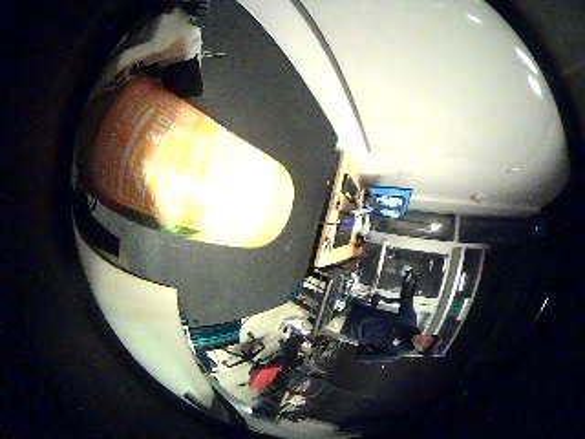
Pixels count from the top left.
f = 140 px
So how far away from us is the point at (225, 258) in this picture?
~28.5 cm.
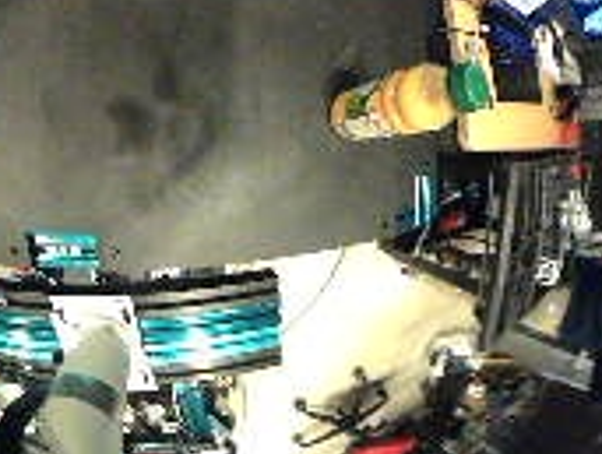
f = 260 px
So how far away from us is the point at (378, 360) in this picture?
~185.6 cm.
